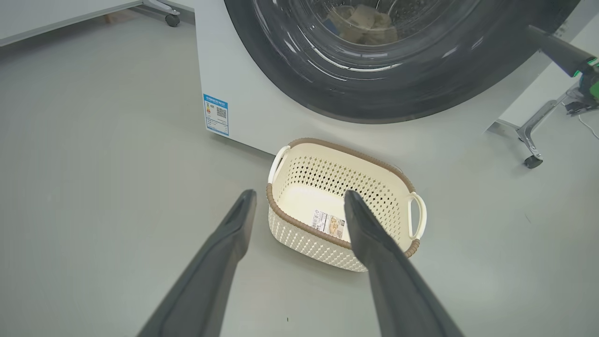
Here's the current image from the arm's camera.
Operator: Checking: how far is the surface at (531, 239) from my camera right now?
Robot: 639 millimetres
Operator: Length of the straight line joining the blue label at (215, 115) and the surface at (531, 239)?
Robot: 962 millimetres
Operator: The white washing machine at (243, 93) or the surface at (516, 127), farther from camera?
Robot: the surface at (516, 127)
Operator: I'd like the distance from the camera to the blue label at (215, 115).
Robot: 560 millimetres
